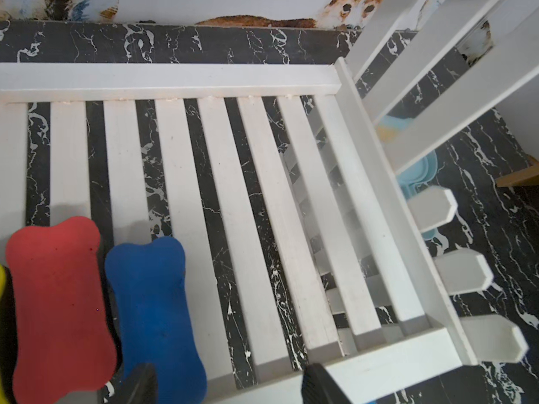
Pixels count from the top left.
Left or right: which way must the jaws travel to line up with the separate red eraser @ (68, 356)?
left
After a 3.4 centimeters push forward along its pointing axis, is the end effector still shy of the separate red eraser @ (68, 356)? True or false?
false
